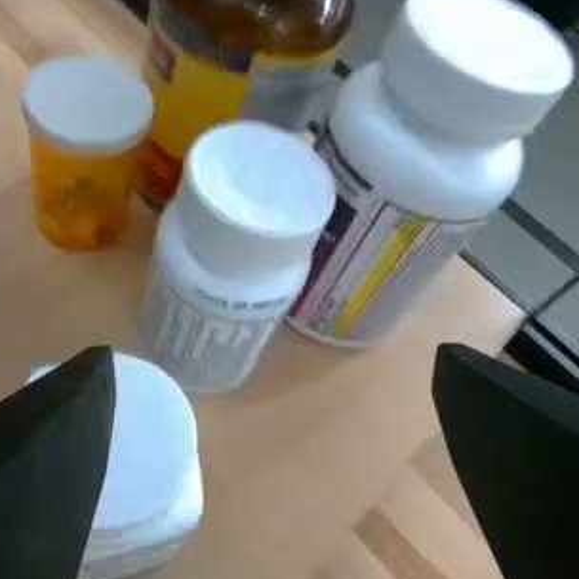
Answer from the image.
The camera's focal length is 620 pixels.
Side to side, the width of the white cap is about 43 millimeters.
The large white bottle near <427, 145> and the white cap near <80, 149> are 111 millimeters apart.
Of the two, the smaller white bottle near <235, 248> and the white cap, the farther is the white cap.
